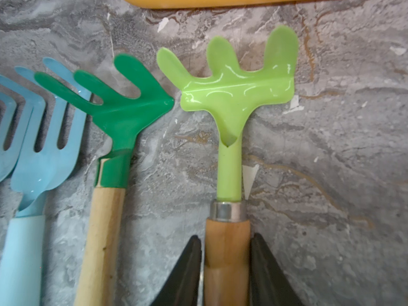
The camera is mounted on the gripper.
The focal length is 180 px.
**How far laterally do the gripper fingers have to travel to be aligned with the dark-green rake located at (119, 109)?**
Approximately 8.0 cm left.

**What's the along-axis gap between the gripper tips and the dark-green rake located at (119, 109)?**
Around 6.6 cm to go.

